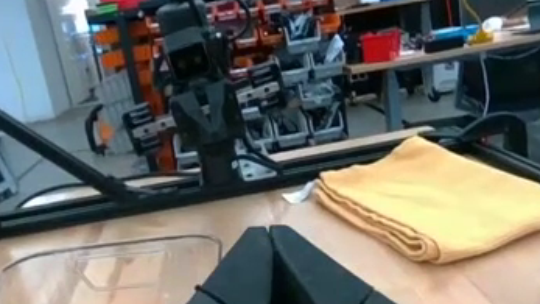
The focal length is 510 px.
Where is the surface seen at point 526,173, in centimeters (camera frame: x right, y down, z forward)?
(27.0, 2.3, 57.5)

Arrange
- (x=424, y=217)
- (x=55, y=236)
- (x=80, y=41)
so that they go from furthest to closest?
(x=80, y=41)
(x=55, y=236)
(x=424, y=217)

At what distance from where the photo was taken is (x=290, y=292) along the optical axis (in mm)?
83

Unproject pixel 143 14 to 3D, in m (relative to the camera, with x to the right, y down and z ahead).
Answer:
(-0.470, -0.508, 1.857)

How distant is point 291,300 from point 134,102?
190.8 centimetres

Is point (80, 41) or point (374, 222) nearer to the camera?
point (374, 222)

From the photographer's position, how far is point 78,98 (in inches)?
151.20

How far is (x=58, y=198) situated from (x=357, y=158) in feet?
1.39

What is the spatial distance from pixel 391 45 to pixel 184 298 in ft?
5.17

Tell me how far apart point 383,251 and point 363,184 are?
12.6 cm

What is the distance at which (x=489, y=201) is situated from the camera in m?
0.52

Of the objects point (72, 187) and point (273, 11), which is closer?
point (72, 187)

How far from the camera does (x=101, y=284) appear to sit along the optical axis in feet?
1.59

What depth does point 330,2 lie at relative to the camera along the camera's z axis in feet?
5.66

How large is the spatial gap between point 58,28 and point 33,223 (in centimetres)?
356.3

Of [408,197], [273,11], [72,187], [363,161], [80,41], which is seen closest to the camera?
[408,197]

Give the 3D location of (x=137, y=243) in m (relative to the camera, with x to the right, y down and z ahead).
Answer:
(-0.150, 0.104, 0.562)

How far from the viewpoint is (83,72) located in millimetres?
3805

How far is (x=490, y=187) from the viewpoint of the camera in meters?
0.54

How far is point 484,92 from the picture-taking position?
85.03 inches

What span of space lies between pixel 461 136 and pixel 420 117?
6.813 feet

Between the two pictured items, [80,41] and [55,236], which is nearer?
[55,236]

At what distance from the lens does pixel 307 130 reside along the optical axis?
177.7cm
